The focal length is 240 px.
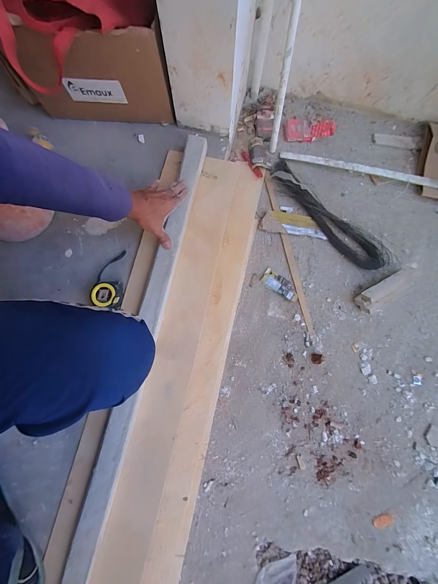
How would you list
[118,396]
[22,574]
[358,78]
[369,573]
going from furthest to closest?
[358,78], [369,573], [22,574], [118,396]

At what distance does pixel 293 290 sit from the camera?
27.18 inches

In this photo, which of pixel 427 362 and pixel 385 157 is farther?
pixel 385 157

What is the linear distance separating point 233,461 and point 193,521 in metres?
0.16

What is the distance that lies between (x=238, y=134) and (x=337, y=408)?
0.89 metres

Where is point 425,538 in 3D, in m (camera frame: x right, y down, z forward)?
(0.494, 0.591, 0.573)

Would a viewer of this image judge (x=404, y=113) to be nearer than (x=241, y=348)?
No

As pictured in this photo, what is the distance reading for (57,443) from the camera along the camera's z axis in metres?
0.54

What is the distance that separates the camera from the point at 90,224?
2.120 feet

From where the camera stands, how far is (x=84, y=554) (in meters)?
0.47

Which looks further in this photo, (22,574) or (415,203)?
(415,203)

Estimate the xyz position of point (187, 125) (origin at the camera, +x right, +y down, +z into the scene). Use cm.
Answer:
(-9.0, -47.8, 68.8)

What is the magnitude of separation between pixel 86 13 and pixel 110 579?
1.11 m

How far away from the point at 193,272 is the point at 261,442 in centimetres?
46.9

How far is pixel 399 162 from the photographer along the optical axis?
0.77m

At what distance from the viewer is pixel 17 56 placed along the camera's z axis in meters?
0.52

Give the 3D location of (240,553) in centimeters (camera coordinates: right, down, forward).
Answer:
(5.0, 61.0, 55.8)

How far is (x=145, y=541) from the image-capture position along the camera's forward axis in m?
0.49

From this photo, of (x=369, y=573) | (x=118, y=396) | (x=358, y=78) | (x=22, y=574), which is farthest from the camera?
(x=358, y=78)

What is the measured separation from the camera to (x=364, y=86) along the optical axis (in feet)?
2.44

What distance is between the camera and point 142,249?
0.63 m

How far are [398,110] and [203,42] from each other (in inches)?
26.60

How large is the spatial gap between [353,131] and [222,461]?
1.08m
